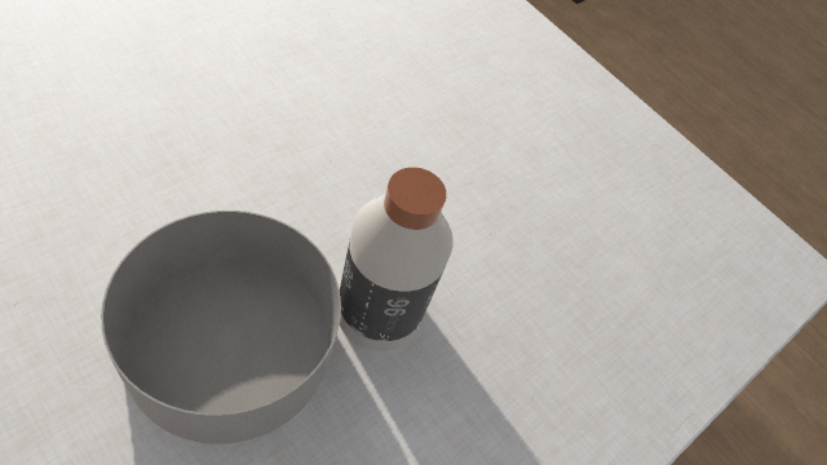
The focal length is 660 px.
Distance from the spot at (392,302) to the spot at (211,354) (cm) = 11.7
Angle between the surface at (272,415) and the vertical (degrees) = 2
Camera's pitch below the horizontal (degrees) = 53
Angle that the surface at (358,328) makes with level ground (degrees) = 90
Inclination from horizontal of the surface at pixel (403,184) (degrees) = 0
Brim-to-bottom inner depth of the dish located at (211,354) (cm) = 5.0
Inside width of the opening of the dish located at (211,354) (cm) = 12.3
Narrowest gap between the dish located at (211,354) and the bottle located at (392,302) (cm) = 0.5
